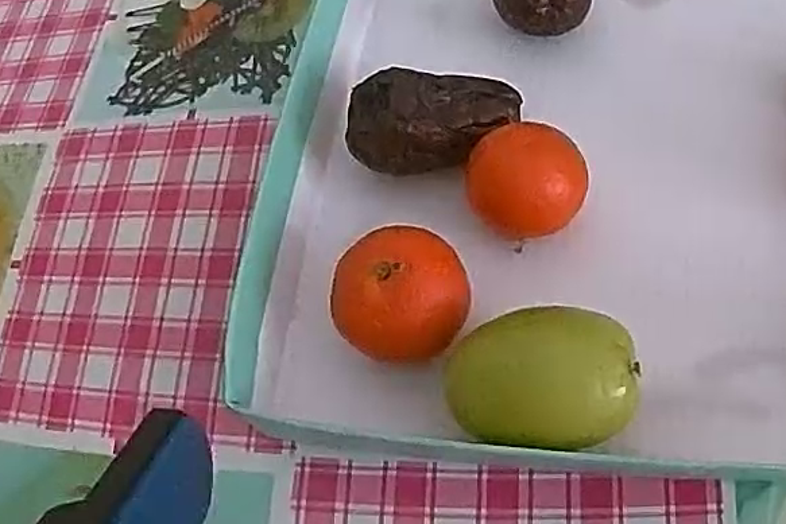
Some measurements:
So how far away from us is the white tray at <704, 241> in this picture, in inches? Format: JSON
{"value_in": 10}
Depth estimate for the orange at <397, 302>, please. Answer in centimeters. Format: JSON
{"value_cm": 22}
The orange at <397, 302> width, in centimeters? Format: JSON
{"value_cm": 4}
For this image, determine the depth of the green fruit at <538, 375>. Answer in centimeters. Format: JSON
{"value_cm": 20}
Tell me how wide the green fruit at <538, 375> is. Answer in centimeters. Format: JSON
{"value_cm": 5}
